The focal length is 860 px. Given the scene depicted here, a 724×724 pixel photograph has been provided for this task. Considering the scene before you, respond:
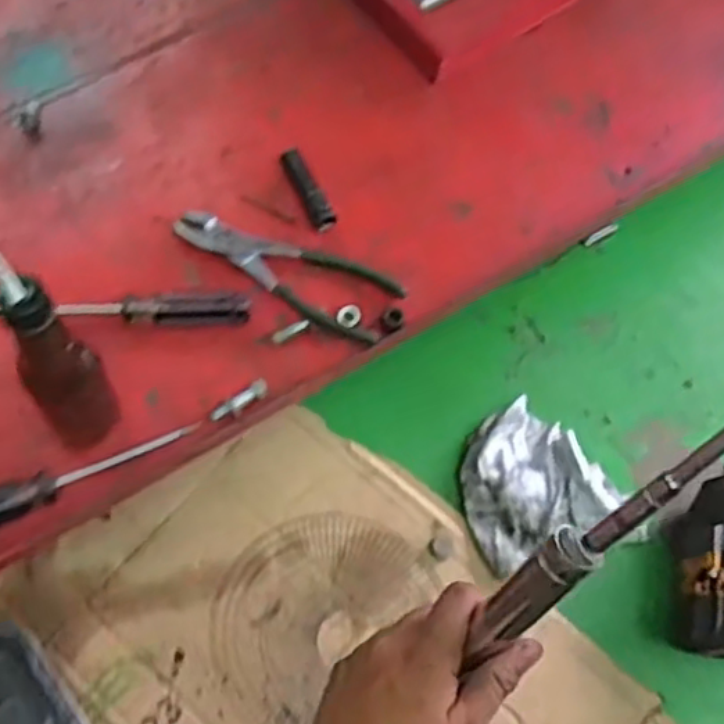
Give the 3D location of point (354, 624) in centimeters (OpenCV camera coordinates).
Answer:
(-0.7, 23.6, 74.9)

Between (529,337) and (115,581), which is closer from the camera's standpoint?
(115,581)

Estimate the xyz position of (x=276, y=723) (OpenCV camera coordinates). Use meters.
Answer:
(-0.073, 0.312, 0.708)

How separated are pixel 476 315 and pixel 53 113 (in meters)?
0.45

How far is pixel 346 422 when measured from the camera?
0.87 metres

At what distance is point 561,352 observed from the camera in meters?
0.89

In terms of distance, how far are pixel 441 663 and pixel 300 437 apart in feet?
1.29

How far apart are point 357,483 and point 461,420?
4.98 inches

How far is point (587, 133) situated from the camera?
816mm

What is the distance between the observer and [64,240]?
730mm

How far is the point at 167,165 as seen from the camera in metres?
0.77

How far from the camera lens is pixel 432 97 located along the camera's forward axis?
81.0cm

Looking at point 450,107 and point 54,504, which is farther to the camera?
point 450,107

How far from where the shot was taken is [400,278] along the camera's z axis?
2.408 feet

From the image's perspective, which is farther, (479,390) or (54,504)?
(479,390)

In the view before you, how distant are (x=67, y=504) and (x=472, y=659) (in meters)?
0.34

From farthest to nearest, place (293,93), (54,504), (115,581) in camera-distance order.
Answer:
(293,93) → (115,581) → (54,504)

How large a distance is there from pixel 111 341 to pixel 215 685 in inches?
12.15

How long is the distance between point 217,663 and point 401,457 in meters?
0.27

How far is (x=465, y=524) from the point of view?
79.5 cm

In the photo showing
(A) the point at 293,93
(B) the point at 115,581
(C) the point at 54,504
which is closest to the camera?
(C) the point at 54,504

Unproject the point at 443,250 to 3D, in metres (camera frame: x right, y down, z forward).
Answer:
(0.067, -0.092, 0.752)

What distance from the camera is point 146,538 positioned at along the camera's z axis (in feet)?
2.51
